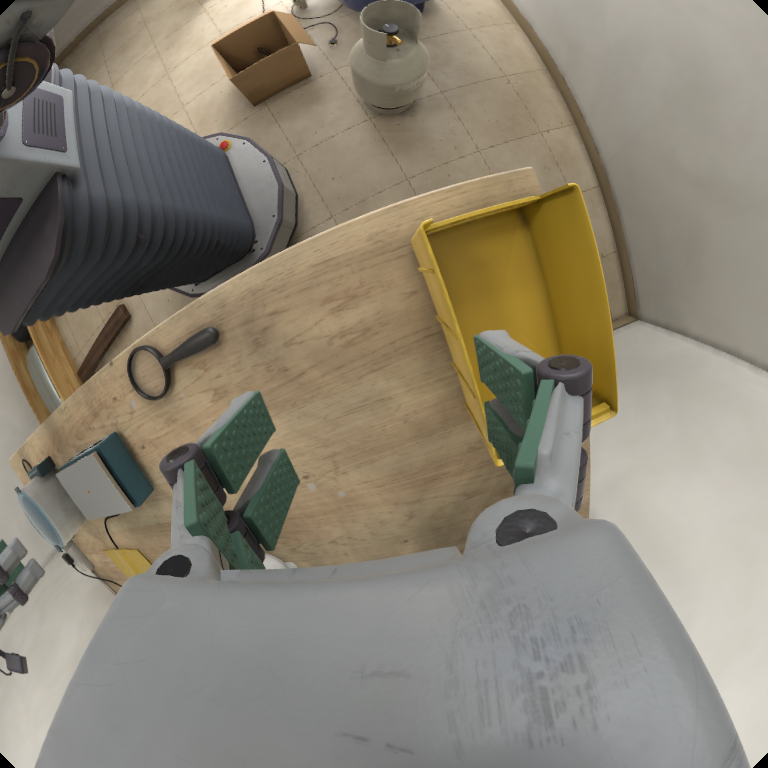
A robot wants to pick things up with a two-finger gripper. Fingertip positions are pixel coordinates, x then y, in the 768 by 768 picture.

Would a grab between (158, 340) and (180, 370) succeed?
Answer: Yes

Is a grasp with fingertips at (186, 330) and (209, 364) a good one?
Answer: No

